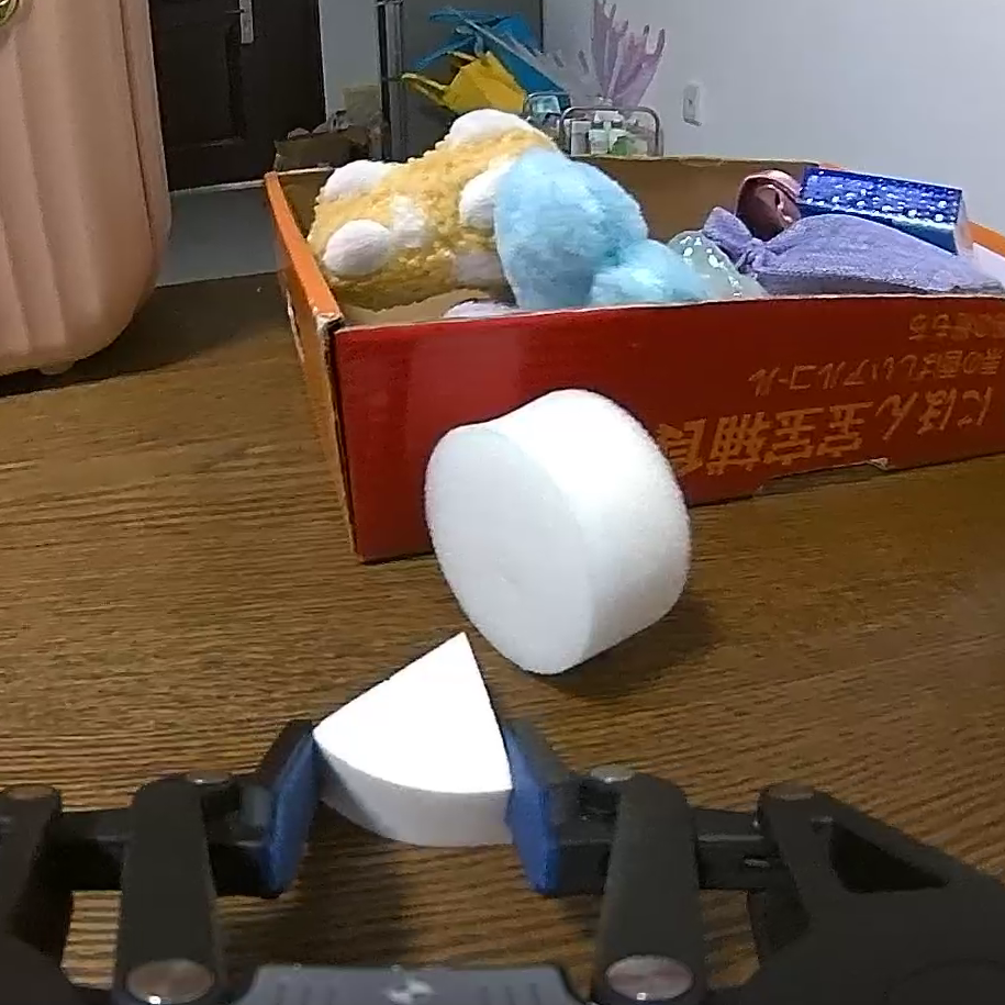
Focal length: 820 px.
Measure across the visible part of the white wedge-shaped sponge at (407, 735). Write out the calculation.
True size: about 3.4 cm
Endpoints: (393, 675), (435, 847)
Size in pixels = sqrt((435 - 393)^2 + (847 - 675)^2) = 177 px
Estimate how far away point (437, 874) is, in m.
0.147
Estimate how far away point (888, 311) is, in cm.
21.1
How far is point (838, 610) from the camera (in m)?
0.203
